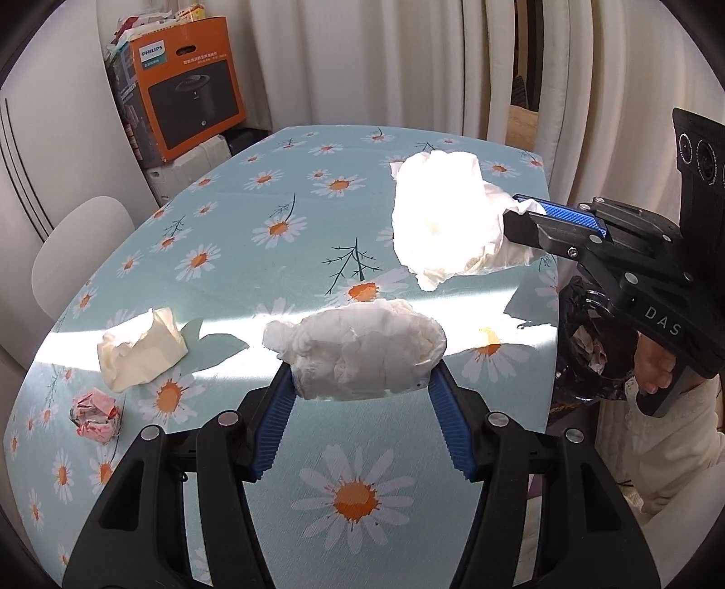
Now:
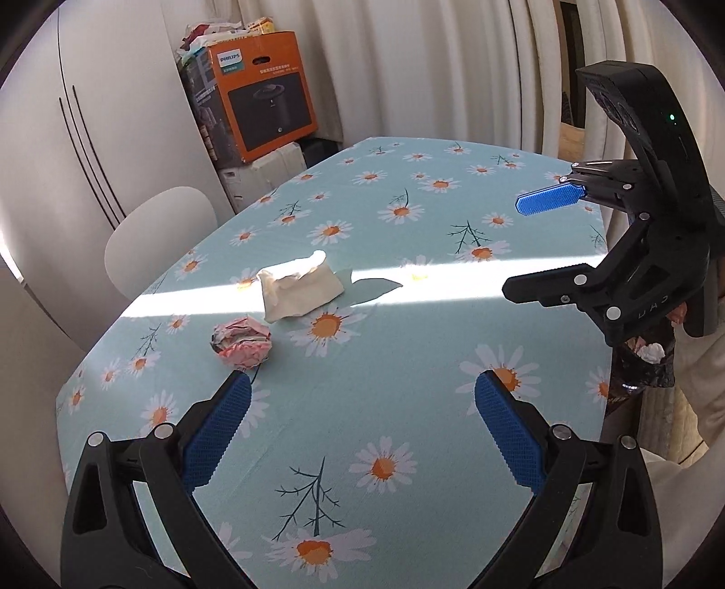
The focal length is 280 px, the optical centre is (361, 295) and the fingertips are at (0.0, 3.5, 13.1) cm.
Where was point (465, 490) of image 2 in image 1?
out of view
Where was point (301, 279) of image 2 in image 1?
[135, 346]
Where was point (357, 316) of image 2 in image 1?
[196, 389]
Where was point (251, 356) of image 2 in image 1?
[97, 438]
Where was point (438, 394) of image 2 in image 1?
[272, 506]
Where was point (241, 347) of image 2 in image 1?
[87, 429]
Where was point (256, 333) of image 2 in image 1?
[99, 412]
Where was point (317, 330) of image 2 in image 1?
[161, 402]
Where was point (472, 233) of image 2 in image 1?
[358, 259]
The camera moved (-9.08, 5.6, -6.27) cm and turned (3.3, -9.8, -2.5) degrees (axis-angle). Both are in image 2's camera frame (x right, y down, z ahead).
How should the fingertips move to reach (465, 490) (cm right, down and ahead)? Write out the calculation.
Same point in image 1: out of view, so can't triangulate
Depth by eye ≈ 13.0 cm
Right of the camera ≈ 6.3 cm
Down from the camera ≈ 11.9 cm
Offset = (right, down, depth) − fingertips = (6.3, 11.9, 13.0) − (0.0, 3.5, 13.1) = (6.3, 8.4, -0.1) cm
Would the fingertips close on that exact spot? no
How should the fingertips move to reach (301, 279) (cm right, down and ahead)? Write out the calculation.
Same point in image 1: (135, 346)
Lens distortion: too large to triangulate
Depth by eye ≈ 24.6 cm
Right of the camera = (x − centre x) × depth ÷ focal length = (301 − 361) × 24.6 ÷ 280 = -5.3 cm
Down from the camera = (y − centre y) × depth ÷ focal length = (279 − 295) × 24.6 ÷ 280 = -1.4 cm
Offset = (right, down, depth) − fingertips = (-5.3, -1.4, 24.6) − (0.0, 3.5, 13.1) = (-5.3, -4.9, 11.5) cm
Would the fingertips close on that exact spot? no
